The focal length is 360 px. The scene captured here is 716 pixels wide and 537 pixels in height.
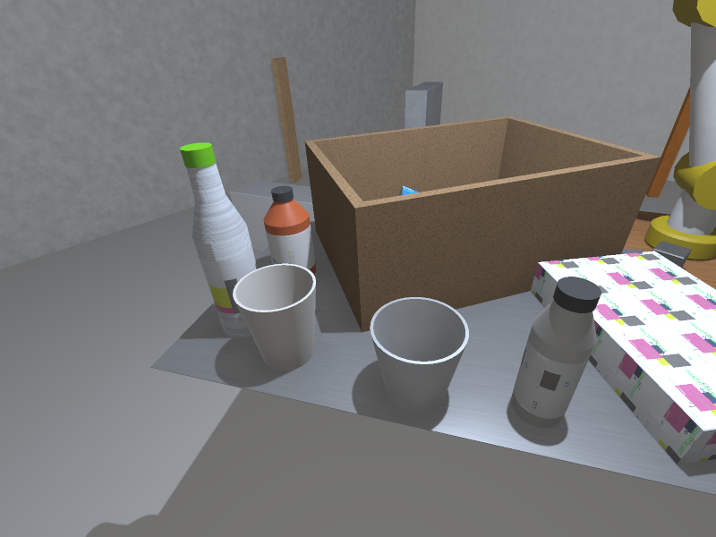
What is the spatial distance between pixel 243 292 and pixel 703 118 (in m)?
0.64

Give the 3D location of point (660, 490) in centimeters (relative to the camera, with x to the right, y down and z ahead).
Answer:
(86.4, 63.3, 102.9)

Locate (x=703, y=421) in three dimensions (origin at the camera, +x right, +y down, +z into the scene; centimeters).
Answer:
(27.2, 12.0, 28.4)

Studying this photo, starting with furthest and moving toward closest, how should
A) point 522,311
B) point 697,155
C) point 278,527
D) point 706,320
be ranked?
point 278,527
point 697,155
point 522,311
point 706,320

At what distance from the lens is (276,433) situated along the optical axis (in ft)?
4.04

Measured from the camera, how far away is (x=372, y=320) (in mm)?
349

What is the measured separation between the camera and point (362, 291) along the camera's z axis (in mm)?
422

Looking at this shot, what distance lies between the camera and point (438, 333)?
14.87 inches

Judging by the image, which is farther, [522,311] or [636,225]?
[636,225]

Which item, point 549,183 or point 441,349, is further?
point 549,183

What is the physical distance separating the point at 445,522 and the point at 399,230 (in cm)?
96.7

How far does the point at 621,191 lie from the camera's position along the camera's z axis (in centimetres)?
46.2

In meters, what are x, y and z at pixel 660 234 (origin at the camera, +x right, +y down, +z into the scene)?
(0.481, -0.055, 0.573)

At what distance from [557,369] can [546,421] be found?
0.230ft

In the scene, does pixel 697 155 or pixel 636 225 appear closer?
pixel 697 155

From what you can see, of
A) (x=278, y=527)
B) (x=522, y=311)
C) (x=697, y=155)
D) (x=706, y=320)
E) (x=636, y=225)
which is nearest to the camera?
(x=706, y=320)

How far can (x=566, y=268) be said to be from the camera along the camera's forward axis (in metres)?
0.47

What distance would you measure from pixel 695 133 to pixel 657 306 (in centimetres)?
28.9

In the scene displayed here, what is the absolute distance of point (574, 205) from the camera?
0.45m

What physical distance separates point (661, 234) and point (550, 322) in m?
0.44

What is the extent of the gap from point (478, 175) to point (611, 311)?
408 millimetres

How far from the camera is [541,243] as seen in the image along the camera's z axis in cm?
46.8

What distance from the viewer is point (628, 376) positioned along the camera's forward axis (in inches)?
13.64
